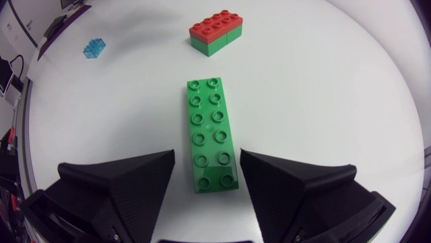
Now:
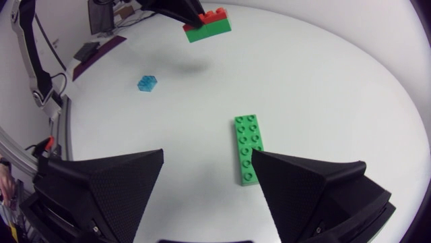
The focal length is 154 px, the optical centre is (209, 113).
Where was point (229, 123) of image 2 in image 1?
[181, 92]
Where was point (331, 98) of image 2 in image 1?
[329, 66]
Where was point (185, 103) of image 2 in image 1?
[130, 67]
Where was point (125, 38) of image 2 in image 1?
[90, 6]
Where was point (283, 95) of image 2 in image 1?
[264, 54]
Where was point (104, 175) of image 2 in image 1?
on the gripper
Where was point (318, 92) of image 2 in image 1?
[313, 56]
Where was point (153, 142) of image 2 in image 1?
[89, 122]
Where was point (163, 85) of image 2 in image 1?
[112, 50]
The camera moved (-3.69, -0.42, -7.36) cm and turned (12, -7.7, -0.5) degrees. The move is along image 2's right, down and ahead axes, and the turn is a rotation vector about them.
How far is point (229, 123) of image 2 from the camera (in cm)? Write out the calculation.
In image 1: (181, 92)
Lens distortion: small
With the camera's turn undone = (181, 92) rotated by (-12, 7.7, 0.5) degrees = (202, 124)
Shift in x = 202 - 229 = -27 px
Pixels from centre = 202 - 209 = -7 px
Depth = (focal length · move right - pixels from centre · move ahead) / shift = (154 · (-3.69) - (-7) · (-7.36)) / (-27) = (-568.26 - 51.52) / (-27) = -619.78 / (-27) = 23.0 cm
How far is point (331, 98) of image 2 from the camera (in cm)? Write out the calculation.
In image 1: (329, 66)
Lens distortion: too large to triangulate
Estimated depth ≈ 22.5 cm
